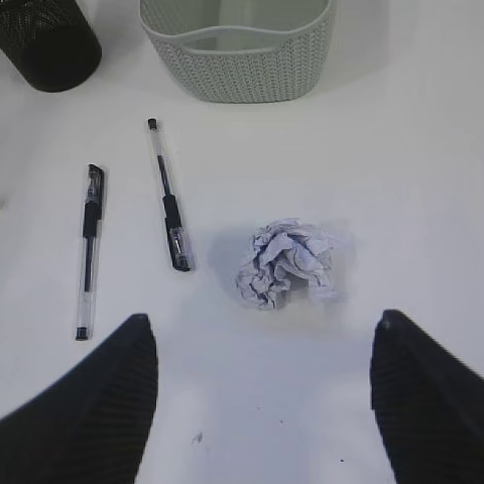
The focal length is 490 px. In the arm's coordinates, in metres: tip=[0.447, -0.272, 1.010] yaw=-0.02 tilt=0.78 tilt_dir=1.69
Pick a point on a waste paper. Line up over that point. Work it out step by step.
Waste paper: at (286, 262)
Spot straight below the gripper: (302, 371)
Offset right in the image ≈ -0.006 m
Offset up in the image ≈ 0.069 m
Image right, in the arm's axes = (cos(yaw), sin(yaw)) = (cos(-0.02), sin(-0.02)) = (1.000, -0.020)
Image up, in the arm's axes = (-sin(yaw), cos(yaw)) = (0.020, 1.000)
Move = offset right × image right + offset up × image up = -0.006 × (1.000, -0.020) + 0.069 × (0.020, 1.000) = (-0.005, 0.069) m
New position = tip + move = (0.447, -0.272) + (-0.005, 0.069) = (0.442, -0.203) m
Distance to move = √((-0.005)² + 0.069²) = 0.069 m
Lined up already (within 0.02 m)? 0.069 ≥ 0.02, so no
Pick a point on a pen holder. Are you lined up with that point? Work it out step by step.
Pen holder: at (37, 39)
Spot straight below the gripper: (302, 371)
Offset right in the image ≈ -0.215 m
Offset up in the image ≈ 0.278 m
Image right, in the arm's axes = (cos(yaw), sin(yaw)) = (cos(-0.02), sin(-0.02)) = (1.000, -0.020)
Image up, in the arm's axes = (-sin(yaw), cos(yaw)) = (0.020, 1.000)
Move = offset right × image right + offset up × image up = -0.215 × (1.000, -0.020) + 0.278 × (0.020, 1.000) = (-0.209, 0.282) m
New position = tip + move = (0.447, -0.272) + (-0.209, 0.282) = (0.238, 0.010) m
Distance to move = √((-0.209)² + 0.282²) = 0.351 m
Lined up (within 0.02 m)? 0.351 ≥ 0.02, so no
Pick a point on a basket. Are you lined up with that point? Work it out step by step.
Basket: at (237, 59)
Spot straight below the gripper: (302, 371)
Offset right in the image ≈ -0.037 m
Offset up in the image ≈ 0.222 m
Image right, in the arm's axes = (cos(yaw), sin(yaw)) = (cos(-0.02), sin(-0.02)) = (1.000, -0.020)
Image up, in the arm's axes = (-sin(yaw), cos(yaw)) = (0.020, 1.000)
Move = offset right × image right + offset up × image up = -0.037 × (1.000, -0.020) + 0.222 × (0.020, 1.000) = (-0.033, 0.223) m
New position = tip + move = (0.447, -0.272) + (-0.033, 0.223) = (0.414, -0.049) m
Distance to move = √((-0.033)² + 0.223²) = 0.225 m
Lined up (within 0.02 m)? 0.225 ≥ 0.02, so no
